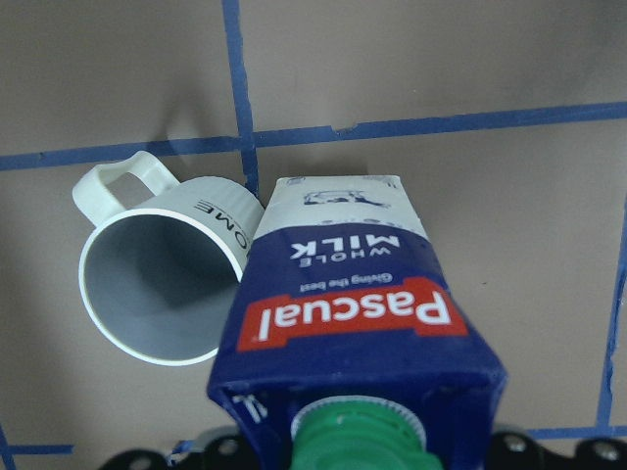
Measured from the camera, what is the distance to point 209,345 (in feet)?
0.773

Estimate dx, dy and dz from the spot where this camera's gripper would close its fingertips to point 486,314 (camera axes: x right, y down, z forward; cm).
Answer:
(10.8, -0.2, 15.8)

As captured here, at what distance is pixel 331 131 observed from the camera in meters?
0.285

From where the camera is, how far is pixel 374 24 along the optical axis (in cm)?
26.4

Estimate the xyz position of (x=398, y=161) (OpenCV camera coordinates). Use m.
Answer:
(0.052, -0.047, 0.288)

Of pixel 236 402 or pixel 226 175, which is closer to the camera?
pixel 236 402

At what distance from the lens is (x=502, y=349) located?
326 mm

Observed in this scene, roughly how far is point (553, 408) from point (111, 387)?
337 millimetres

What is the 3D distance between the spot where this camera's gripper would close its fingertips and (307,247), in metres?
0.055

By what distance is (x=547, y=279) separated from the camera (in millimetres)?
308

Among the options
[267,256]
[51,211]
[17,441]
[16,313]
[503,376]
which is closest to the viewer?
[503,376]

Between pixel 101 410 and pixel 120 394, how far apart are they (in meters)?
0.025

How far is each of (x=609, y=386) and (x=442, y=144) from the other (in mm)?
221

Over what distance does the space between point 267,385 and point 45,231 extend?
0.911 feet

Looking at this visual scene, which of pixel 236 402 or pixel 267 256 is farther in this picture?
pixel 267 256

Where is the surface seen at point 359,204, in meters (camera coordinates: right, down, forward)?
(0.019, -0.013, 0.198)

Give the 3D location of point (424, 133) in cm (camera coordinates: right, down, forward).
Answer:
(6.7, -6.3, 28.2)

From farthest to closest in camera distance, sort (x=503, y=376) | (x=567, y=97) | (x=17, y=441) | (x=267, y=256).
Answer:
(x=17, y=441)
(x=567, y=97)
(x=267, y=256)
(x=503, y=376)

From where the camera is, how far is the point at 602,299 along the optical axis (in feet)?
1.018

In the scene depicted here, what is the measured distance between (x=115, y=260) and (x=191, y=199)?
0.173ft

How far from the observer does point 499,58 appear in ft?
0.875

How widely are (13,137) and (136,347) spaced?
17.3 cm

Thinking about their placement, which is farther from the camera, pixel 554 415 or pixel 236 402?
pixel 554 415

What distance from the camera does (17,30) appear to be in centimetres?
27.5

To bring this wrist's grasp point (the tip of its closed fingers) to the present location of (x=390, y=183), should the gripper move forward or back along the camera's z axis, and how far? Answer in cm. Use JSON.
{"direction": "forward", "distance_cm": 7.9}

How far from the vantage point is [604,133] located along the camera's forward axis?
0.907ft

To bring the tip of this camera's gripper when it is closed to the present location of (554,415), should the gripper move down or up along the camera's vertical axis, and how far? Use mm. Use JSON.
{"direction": "down", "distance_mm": 78}
